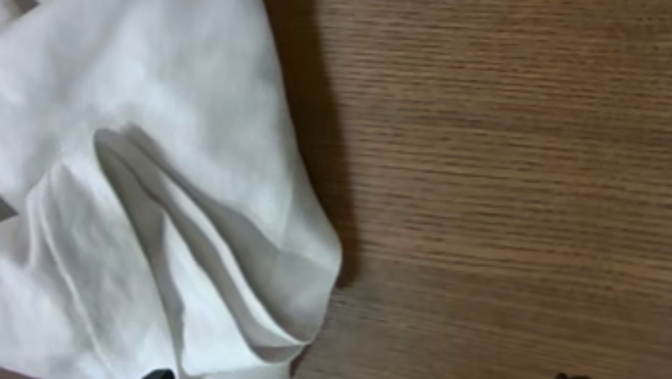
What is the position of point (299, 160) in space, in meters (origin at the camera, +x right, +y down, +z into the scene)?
(-0.012, -0.010, 0.214)

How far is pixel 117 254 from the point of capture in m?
0.219

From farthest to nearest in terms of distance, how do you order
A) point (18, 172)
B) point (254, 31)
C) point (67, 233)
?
1. point (18, 172)
2. point (67, 233)
3. point (254, 31)

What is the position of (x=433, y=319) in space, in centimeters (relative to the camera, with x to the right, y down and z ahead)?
(3.6, 4.7, 22.6)

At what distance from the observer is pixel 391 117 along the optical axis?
0.669ft

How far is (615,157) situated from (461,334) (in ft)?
0.279

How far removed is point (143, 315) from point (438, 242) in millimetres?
107

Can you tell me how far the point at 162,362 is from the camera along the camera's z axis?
0.229m

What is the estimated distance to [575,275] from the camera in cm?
20.0

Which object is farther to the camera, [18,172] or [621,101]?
[18,172]

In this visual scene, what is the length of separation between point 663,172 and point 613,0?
0.174 ft

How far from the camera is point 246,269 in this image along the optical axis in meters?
0.218

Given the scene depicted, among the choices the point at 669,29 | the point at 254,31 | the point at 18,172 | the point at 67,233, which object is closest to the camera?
the point at 669,29

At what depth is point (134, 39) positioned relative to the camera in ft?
0.664

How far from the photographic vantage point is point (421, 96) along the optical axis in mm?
198

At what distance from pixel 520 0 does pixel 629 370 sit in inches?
5.07

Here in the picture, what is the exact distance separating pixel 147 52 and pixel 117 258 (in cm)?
7.1

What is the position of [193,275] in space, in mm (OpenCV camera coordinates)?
(-48, 29, 217)

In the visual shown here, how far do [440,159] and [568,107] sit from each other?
0.044 meters

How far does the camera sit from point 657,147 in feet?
0.578

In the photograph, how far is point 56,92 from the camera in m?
0.221

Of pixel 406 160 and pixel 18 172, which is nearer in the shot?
pixel 406 160

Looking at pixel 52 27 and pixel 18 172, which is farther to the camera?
pixel 18 172
